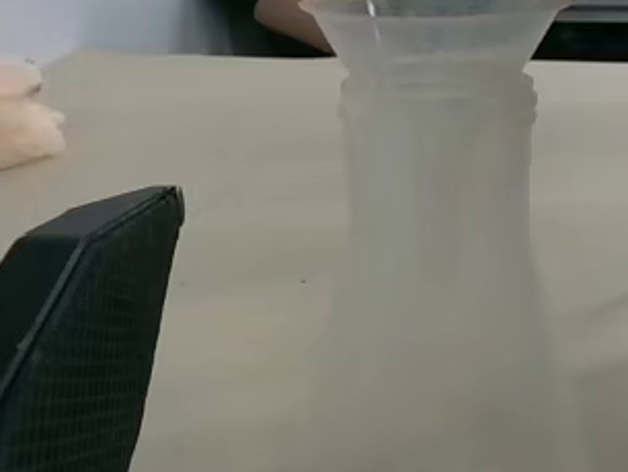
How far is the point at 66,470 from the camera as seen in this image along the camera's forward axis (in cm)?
7.1

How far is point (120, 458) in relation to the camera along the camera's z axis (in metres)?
0.083

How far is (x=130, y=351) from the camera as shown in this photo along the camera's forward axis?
8.4 centimetres

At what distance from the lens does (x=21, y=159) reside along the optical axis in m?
0.582

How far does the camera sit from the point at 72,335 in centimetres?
7.1

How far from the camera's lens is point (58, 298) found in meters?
0.070

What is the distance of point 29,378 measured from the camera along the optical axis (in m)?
0.065

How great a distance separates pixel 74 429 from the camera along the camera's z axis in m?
0.072

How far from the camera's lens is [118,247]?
0.268 ft
